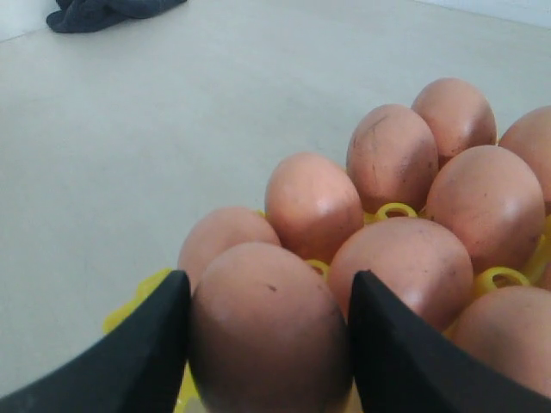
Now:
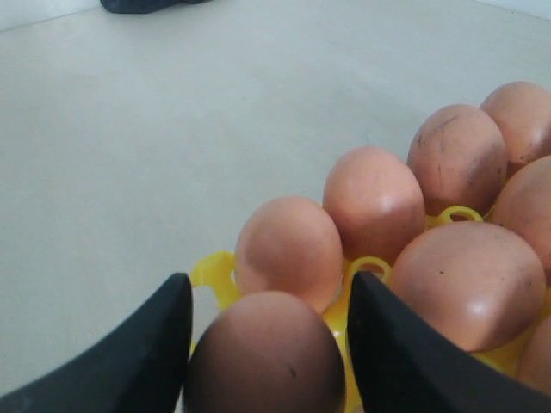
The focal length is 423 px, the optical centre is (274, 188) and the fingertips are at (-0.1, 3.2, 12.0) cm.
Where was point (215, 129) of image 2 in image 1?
[166, 144]
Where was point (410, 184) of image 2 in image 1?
[344, 186]
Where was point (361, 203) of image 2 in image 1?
[297, 208]
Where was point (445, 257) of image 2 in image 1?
[373, 254]
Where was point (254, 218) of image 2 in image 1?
[194, 230]
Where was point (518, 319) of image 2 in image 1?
[444, 308]
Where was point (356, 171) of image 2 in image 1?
[292, 177]
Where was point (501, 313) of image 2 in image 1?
[425, 304]
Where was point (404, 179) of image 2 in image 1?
[338, 181]
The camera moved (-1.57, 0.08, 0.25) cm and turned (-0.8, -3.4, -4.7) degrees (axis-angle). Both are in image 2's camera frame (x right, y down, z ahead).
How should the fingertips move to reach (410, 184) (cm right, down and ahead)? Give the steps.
Same point in image 1: (344, 186)
Lens distortion: small
Without the rotation = (344, 186) rotated by (0.8, 3.4, 4.7) degrees = (370, 187)
Parallax in x = 370 - 410 = -40 px
Pixels from centre = 370 - 274 = 96 px
Depth = (focal length × move right - pixels from centre × move ahead) / parallax = (423 × (-1.57) - 96 × 0.25) / (-40) = (-664.11 - 24) / (-40) = -688.11 / (-40) = 17.2 cm
Right of the camera = (x - centre x) × depth / focal length = (410 - 274) × 17.2 / 423 = 5.5 cm
Down from the camera = (y - centre y) × depth / focal length = (184 - 188) × 17.2 / 423 = -0.2 cm
Offset = (right, down, depth) - fingertips = (5.5, -0.2, 17.2) - (-0.1, 3.2, 12.0) = (5.6, -3.4, 5.2) cm
Between the fingers? no
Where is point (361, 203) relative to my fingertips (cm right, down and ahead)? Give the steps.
Same point in image 1: (297, 208)
Lens distortion: small
Without the rotation = (297, 208) rotated by (0.8, 3.4, 4.7) degrees = (321, 205)
Parallax in x = 321 - 361 = -40 px
Pixels from centre = 321 - 274 = 47 px
Depth = (focal length × move right - pixels from centre × move ahead) / parallax = (423 × (-1.57) - 47 × 0.25) / (-40) = (-664.11 - 11.75) / (-40) = -675.86 / (-40) = 16.9 cm
Right of the camera = (x - centre x) × depth / focal length = (361 - 274) × 16.9 / 423 = 3.5 cm
Down from the camera = (y - centre y) × depth / focal length = (203 - 188) × 16.9 / 423 = 0.6 cm
Offset = (right, down, depth) - fingertips = (3.5, 0.6, 16.9) - (-0.1, 3.2, 12.0) = (3.6, -2.6, 4.9) cm
Between the fingers? no
